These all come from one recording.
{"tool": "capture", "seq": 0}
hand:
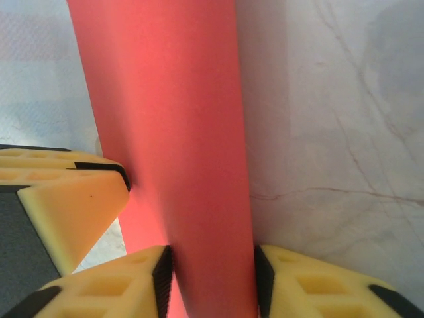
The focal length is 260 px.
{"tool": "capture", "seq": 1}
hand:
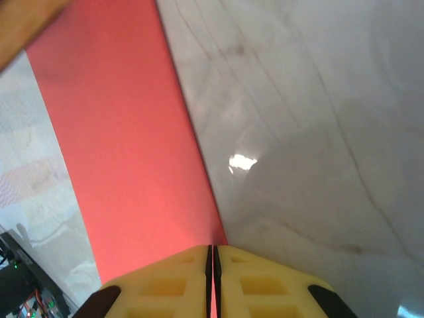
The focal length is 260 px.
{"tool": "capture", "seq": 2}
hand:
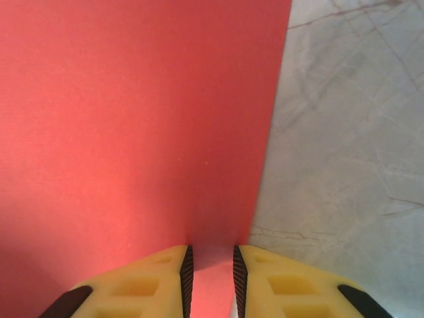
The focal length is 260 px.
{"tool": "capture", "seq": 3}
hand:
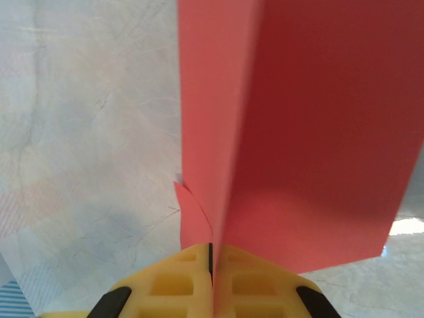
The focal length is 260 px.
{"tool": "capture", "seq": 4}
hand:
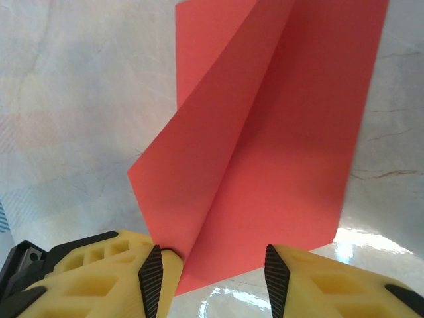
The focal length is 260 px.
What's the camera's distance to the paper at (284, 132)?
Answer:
112 mm.
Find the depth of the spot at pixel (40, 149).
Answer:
313 mm.
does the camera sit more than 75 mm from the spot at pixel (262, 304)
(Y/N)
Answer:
Y.
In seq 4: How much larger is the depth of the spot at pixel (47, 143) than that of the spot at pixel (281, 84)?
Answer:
188 mm.
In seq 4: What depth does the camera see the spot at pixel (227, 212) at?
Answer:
142 mm.
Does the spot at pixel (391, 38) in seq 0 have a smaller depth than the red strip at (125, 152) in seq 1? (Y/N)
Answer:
Y.
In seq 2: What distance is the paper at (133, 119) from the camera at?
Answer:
80 mm.
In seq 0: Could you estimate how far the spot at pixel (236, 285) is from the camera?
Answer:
83 mm.
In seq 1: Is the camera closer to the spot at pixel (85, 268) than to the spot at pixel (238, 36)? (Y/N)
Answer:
N.
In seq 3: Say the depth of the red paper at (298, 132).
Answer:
93 mm.
